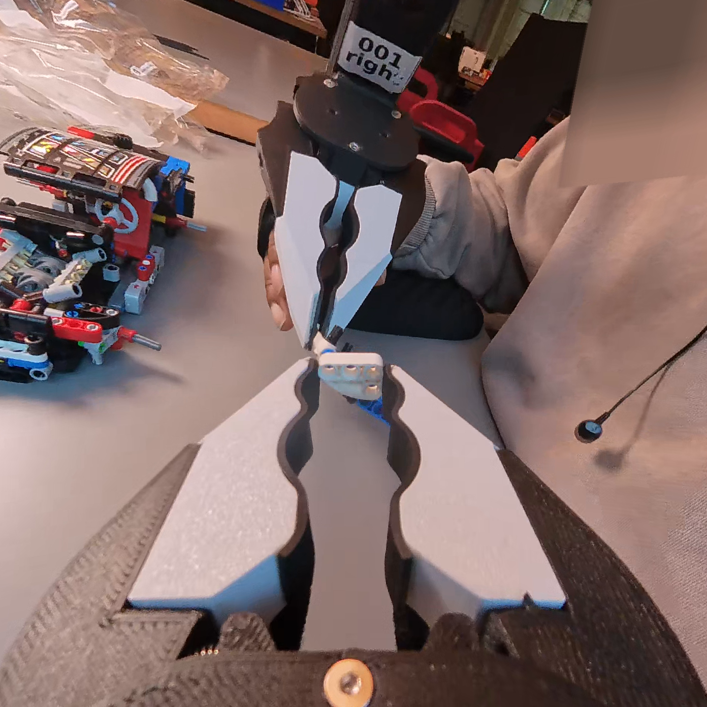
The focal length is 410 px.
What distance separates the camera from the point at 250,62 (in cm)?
96.4

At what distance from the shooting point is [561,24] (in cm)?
115.7

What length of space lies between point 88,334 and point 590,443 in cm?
28.1

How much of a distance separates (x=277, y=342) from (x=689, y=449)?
0.246m

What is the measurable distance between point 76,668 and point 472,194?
0.392 m

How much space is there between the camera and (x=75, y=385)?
21.5cm

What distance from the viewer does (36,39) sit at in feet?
1.543

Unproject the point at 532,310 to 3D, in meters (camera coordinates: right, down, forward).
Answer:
(0.130, -0.028, 0.304)

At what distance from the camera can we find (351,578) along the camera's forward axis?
177mm

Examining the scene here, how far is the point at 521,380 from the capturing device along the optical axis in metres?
0.293

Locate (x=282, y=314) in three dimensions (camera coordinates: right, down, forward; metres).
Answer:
(-0.039, -0.019, 0.228)

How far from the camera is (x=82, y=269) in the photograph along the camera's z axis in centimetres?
23.6

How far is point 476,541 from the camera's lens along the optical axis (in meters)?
0.069

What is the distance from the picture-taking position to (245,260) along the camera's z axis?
37.4cm

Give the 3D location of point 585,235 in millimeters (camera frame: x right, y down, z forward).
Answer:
(154, -74, 285)
